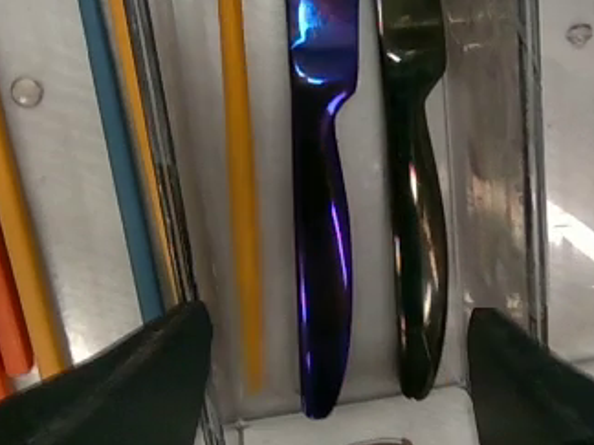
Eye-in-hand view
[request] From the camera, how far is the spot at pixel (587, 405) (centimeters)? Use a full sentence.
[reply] The spot at pixel (587, 405) is at a depth of 8.6 cm.
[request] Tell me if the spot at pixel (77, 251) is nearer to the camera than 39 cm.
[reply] Yep
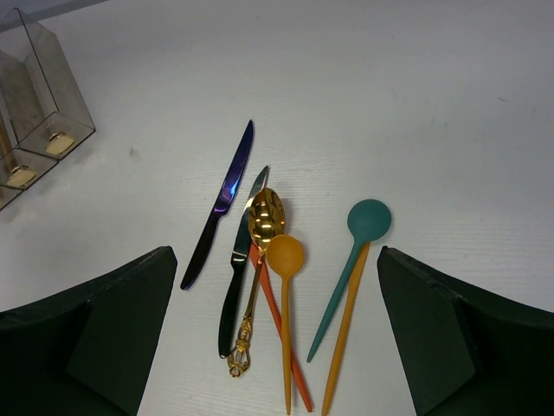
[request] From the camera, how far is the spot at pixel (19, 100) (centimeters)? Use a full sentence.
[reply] The spot at pixel (19, 100) is at a depth of 54.4 cm.
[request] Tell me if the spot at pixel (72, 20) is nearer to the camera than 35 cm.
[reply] Nope
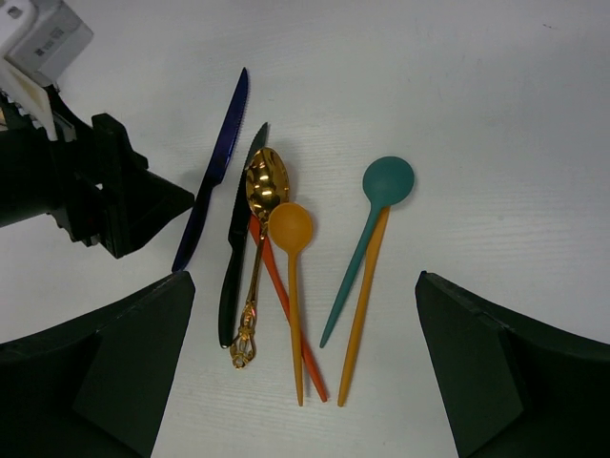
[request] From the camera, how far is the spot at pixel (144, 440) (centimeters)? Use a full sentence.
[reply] The spot at pixel (144, 440) is at a depth of 10.7 cm.
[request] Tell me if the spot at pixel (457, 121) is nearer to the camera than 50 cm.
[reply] Yep
